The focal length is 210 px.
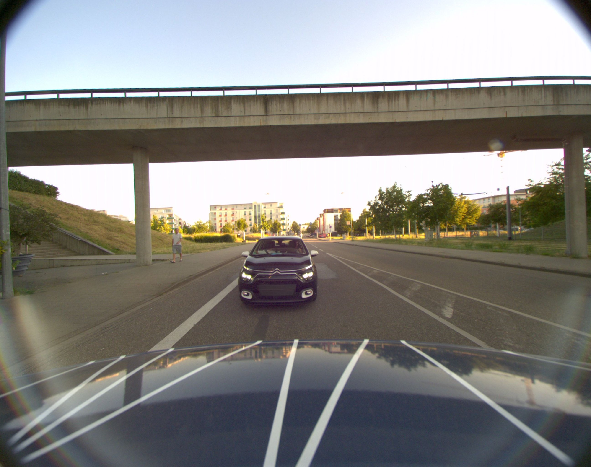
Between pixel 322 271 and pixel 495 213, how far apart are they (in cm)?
3332

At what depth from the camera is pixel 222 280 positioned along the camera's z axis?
740 cm

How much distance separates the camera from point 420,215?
21.5 metres

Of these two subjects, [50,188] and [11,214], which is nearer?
[11,214]

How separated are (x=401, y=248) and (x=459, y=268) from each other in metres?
9.60

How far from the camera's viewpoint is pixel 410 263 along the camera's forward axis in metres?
10.5

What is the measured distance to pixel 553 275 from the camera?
292 inches

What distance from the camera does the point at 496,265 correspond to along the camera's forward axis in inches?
369

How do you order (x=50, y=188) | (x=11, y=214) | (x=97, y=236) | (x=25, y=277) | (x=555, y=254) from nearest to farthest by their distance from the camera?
(x=11, y=214)
(x=25, y=277)
(x=555, y=254)
(x=97, y=236)
(x=50, y=188)

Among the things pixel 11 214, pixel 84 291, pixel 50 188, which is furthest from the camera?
pixel 50 188

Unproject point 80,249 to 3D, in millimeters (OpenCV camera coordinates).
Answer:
(-14992, 927, 14402)

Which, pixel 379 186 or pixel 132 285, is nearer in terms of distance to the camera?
pixel 132 285

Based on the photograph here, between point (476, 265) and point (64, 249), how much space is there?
2492 centimetres

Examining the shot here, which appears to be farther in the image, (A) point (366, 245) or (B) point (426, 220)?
(A) point (366, 245)

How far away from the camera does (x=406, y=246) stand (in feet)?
66.7

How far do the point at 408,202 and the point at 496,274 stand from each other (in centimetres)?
1850

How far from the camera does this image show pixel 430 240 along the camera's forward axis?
20603 millimetres

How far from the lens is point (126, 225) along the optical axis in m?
23.3

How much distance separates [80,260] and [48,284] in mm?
6841

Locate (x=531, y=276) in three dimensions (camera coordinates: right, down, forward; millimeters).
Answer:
(8297, 1448, 7347)

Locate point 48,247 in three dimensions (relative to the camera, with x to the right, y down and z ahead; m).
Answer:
(-16.18, 0.78, 13.56)

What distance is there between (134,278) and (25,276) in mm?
5552

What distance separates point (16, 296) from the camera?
5.25 metres
